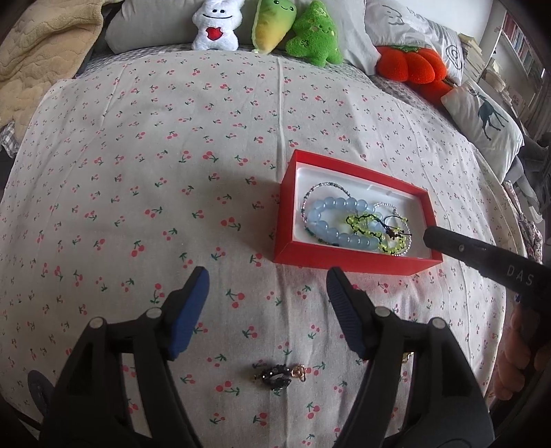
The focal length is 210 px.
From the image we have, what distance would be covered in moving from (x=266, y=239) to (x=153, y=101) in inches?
10.48

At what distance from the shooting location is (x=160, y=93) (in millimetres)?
260

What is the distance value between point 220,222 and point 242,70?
0.881ft

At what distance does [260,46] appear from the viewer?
39.0 cm

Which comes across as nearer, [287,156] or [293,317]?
[293,317]

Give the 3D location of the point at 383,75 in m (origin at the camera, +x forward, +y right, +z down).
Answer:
(0.566, 0.430, -0.522)

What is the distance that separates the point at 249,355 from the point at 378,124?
1.308 feet

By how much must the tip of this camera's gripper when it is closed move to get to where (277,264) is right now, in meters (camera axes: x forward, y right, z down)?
(0.057, 0.010, 0.008)

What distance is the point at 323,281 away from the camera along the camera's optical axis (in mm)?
187

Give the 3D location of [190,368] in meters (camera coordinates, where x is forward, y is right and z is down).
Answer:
(0.127, -0.059, 0.118)

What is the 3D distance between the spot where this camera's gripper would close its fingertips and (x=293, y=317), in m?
0.066

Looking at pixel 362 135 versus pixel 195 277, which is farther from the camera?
pixel 362 135

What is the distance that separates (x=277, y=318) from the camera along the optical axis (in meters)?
0.162

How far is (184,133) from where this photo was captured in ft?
0.786

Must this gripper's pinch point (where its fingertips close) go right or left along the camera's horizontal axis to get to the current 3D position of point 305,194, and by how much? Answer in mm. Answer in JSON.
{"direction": "right", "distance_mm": 34}

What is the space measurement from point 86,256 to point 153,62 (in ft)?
1.104

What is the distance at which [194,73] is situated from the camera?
0.910ft

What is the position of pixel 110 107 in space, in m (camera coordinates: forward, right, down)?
(0.247, -0.260, -0.182)

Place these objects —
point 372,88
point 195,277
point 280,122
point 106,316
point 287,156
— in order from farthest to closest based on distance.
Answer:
point 372,88
point 280,122
point 287,156
point 106,316
point 195,277

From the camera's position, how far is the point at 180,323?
0.070m

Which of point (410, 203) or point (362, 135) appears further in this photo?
point (362, 135)

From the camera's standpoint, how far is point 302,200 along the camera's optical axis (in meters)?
0.181

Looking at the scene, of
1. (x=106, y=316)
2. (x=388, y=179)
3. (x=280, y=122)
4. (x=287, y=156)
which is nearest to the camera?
(x=106, y=316)

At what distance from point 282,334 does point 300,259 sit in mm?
65

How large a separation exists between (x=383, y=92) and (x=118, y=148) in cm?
53.4

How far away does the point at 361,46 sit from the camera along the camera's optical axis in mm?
468

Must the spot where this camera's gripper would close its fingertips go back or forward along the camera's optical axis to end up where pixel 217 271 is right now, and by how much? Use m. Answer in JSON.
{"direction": "forward", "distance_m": 0.040}
